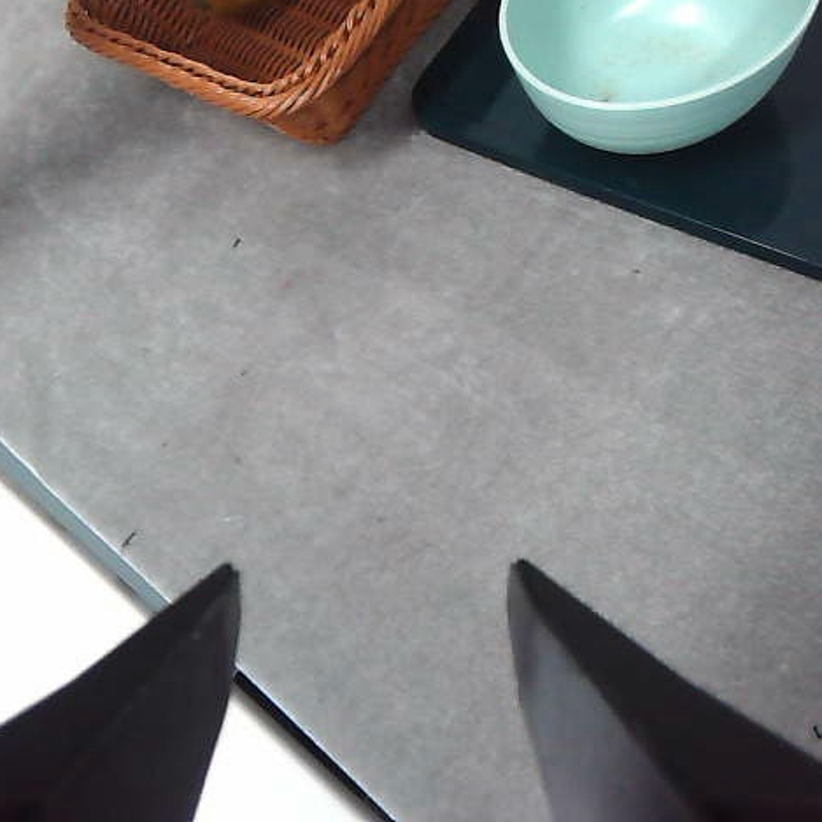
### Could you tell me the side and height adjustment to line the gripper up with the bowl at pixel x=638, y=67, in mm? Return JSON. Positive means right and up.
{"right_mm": 123, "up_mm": 82}

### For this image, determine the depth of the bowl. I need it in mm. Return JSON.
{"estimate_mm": 364}

